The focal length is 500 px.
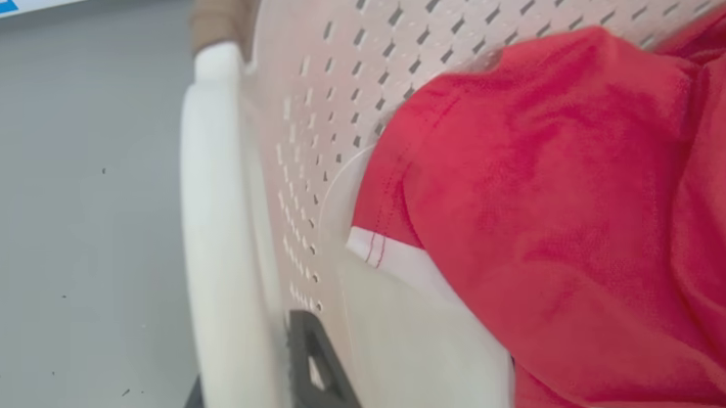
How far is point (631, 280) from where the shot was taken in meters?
0.19

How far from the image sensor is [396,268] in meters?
0.20

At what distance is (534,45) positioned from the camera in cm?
19.9

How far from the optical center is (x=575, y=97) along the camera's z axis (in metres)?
0.20

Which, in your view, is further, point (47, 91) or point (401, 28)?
point (47, 91)

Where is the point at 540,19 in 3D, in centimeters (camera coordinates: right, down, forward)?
(6.1, -6.4, 19.4)

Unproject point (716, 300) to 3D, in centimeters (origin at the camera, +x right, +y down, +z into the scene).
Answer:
(12.1, 3.4, 18.8)

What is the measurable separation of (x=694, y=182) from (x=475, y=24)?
9.4 centimetres

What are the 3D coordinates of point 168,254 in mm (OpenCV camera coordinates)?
(-103, 26, 252)

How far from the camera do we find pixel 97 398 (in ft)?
0.75

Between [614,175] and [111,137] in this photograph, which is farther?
[111,137]

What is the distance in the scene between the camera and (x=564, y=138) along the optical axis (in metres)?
0.20

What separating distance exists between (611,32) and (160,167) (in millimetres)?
212

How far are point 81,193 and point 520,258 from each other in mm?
221

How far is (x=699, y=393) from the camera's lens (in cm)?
17.9

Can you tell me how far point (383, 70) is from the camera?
18.3 centimetres

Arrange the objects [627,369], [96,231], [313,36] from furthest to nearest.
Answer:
[96,231] → [627,369] → [313,36]

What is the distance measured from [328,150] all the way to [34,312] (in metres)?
0.18

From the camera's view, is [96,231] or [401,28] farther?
[96,231]

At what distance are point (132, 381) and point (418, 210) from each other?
167 millimetres

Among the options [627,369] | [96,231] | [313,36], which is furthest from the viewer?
[96,231]

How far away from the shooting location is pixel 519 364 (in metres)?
0.20

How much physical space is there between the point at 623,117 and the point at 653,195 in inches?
1.23
